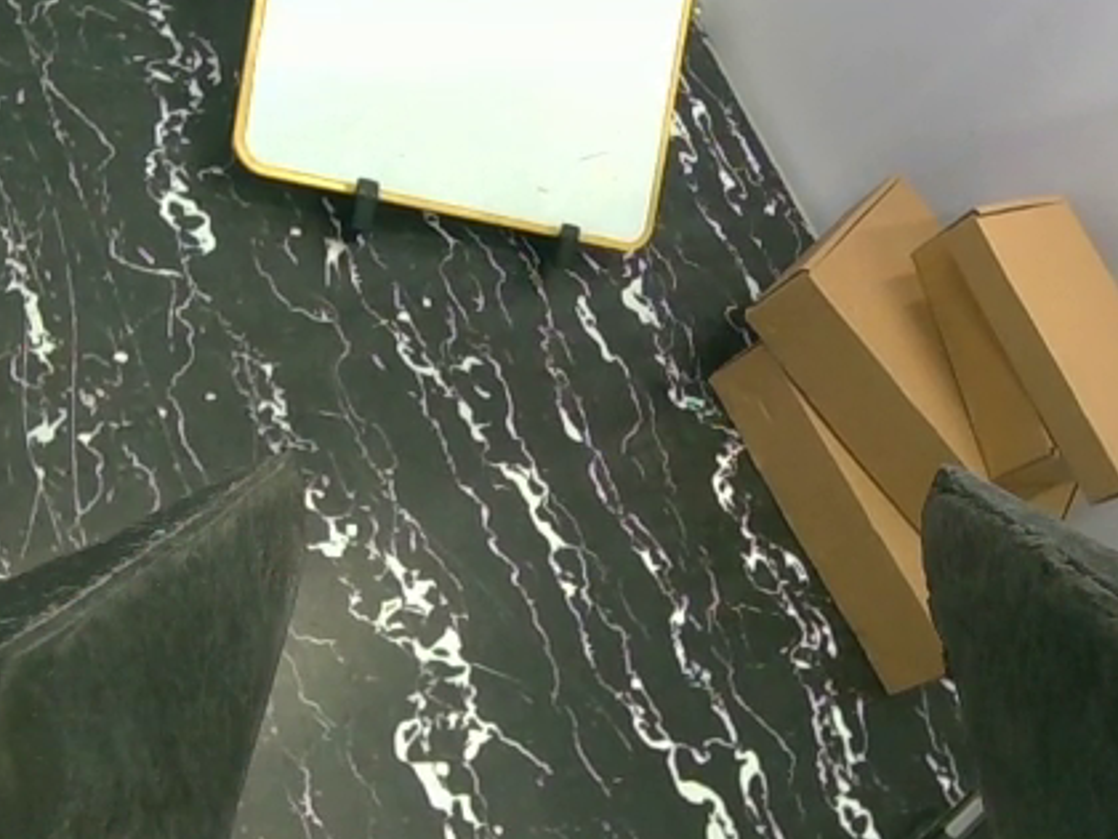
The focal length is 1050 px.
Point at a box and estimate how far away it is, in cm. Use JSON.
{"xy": [847, 328], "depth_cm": 69.4}
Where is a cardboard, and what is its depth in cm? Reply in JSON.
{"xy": [861, 542], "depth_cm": 72.1}
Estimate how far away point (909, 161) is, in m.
0.919
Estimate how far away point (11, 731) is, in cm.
7.8
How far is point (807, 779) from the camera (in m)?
0.661
